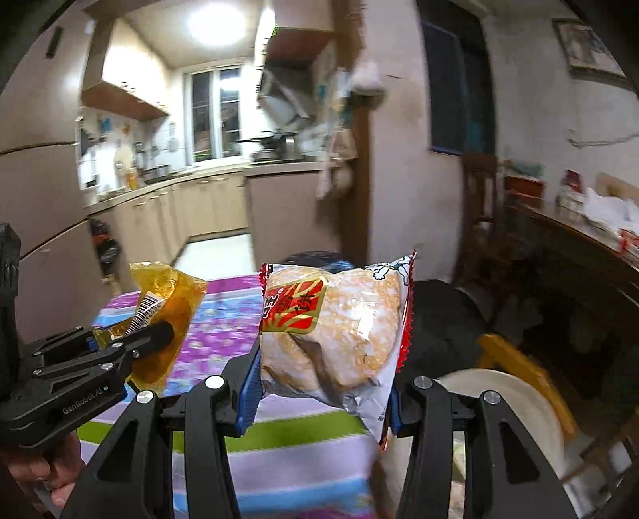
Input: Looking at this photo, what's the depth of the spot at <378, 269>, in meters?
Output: 0.09
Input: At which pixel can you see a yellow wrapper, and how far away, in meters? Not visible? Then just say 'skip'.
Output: <164, 308>, 0.14m
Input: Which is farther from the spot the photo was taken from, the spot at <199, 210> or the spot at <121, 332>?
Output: spot at <199, 210>
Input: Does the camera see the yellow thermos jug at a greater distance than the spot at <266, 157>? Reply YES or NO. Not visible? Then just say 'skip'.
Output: skip
